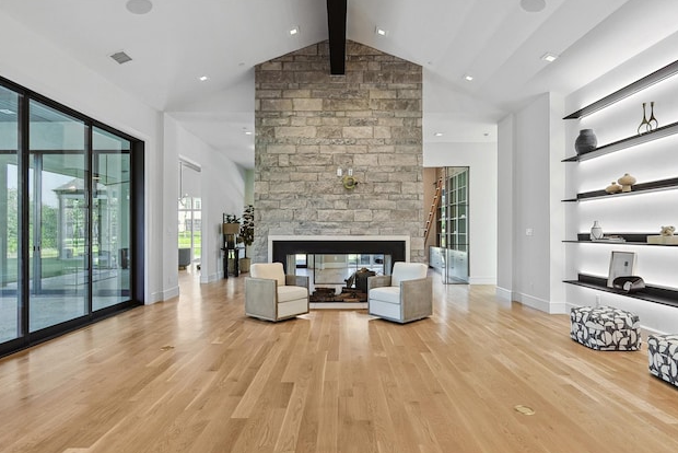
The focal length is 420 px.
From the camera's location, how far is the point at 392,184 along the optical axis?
6619 mm

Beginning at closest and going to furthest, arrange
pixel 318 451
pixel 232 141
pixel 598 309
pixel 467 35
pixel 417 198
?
pixel 318 451
pixel 598 309
pixel 467 35
pixel 417 198
pixel 232 141

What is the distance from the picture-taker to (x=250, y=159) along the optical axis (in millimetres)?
11376

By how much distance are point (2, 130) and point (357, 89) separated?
460cm

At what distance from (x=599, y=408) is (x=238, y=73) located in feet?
20.6

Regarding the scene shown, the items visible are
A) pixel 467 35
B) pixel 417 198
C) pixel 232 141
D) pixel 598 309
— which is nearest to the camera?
pixel 598 309

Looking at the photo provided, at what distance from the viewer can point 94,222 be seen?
543 centimetres

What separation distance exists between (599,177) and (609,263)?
1.09 m

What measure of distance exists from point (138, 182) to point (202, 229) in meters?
3.11

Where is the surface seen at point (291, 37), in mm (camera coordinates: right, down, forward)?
(-703, -2786, 6157)

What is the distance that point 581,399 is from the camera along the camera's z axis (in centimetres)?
278

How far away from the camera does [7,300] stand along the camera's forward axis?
3.88m

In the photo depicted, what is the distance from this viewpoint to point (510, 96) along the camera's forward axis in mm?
6290

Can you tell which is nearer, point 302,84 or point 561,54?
point 561,54

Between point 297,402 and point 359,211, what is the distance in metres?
4.15

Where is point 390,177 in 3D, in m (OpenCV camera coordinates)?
(0.83, -0.78, 6.62)

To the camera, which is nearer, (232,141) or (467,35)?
(467,35)

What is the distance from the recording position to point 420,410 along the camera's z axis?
2.62 metres

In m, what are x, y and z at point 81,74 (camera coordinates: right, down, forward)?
(-2.99, -1.76, 4.85)

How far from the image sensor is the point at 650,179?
176 inches

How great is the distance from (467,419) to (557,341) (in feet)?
7.57

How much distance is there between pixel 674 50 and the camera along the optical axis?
13.3 ft

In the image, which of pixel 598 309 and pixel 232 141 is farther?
pixel 232 141
